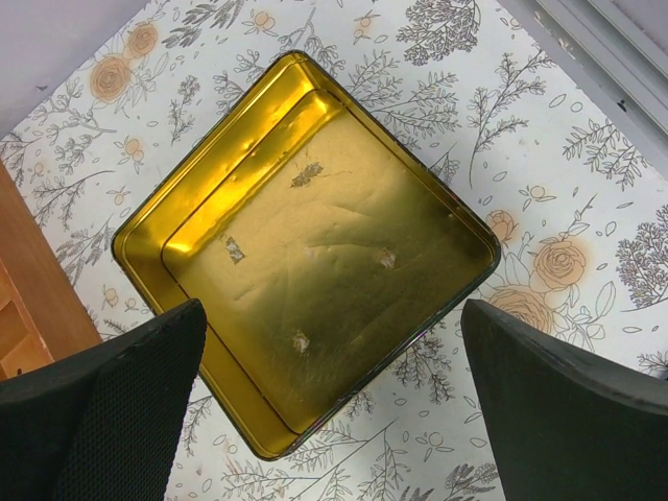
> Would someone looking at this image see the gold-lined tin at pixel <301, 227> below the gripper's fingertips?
no
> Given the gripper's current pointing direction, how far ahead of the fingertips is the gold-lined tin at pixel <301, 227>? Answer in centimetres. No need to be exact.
12
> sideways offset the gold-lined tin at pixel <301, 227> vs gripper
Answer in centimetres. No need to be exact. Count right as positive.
-2
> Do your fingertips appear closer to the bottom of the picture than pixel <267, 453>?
no
